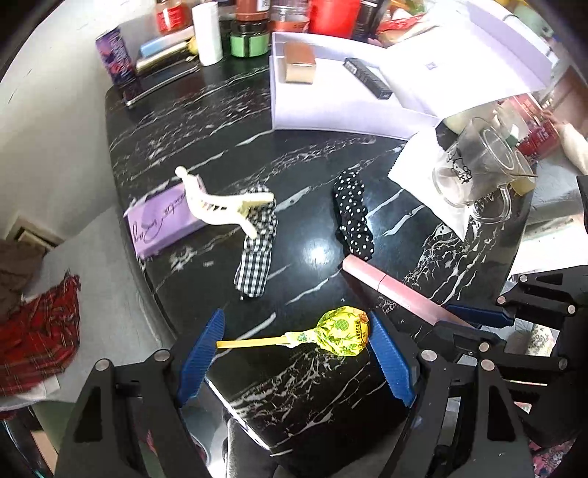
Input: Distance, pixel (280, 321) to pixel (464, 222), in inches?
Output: 10.5 in or so.
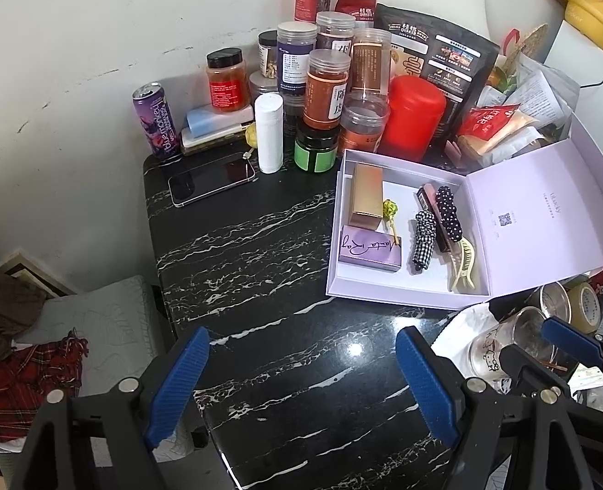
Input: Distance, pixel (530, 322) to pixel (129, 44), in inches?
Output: 27.9 in or so.
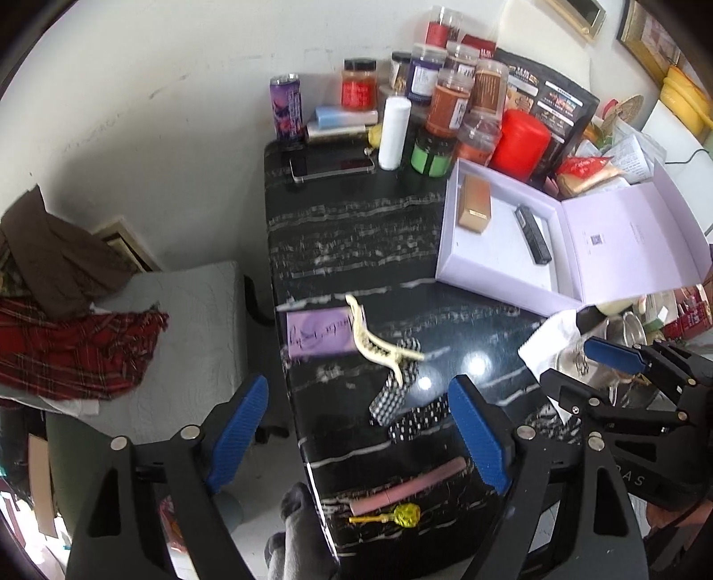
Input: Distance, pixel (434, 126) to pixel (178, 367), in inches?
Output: 28.7 in or so.
